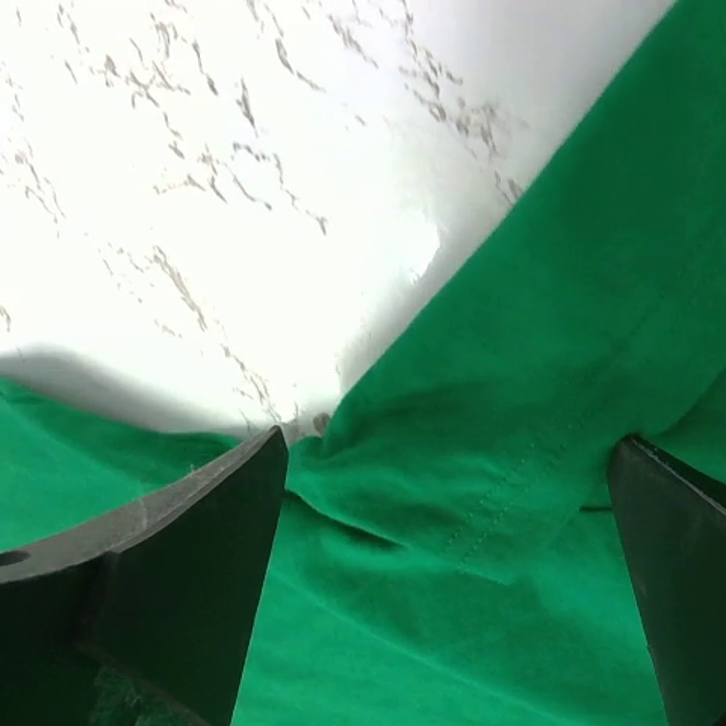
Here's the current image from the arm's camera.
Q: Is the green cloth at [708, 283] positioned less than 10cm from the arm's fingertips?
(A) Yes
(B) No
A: (A)
